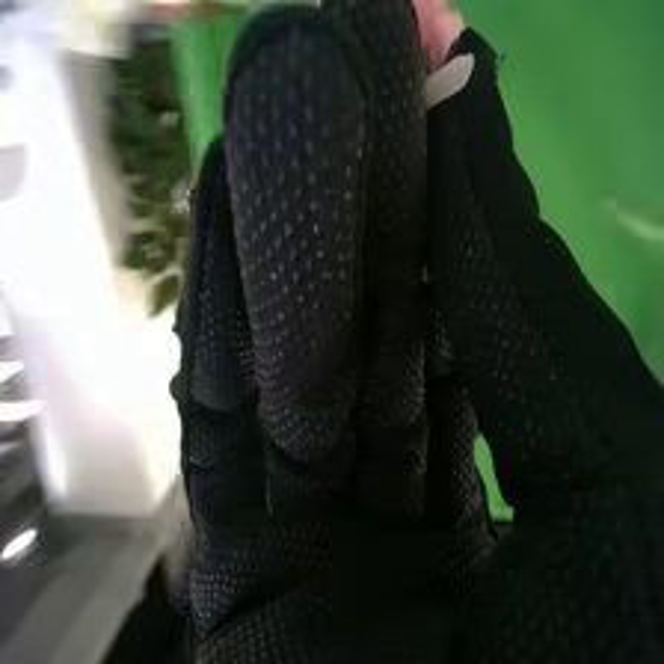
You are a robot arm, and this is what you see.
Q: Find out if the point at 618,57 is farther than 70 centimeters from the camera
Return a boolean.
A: true
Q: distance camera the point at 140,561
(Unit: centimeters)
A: I'd say 284.1 centimeters.
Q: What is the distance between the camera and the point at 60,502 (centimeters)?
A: I'd say 318.6 centimeters.
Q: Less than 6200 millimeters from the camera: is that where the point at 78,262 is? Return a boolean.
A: true
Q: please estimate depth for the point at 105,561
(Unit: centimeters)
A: 290.6 centimeters.
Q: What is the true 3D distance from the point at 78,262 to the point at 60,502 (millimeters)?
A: Estimated: 1504 millimeters.
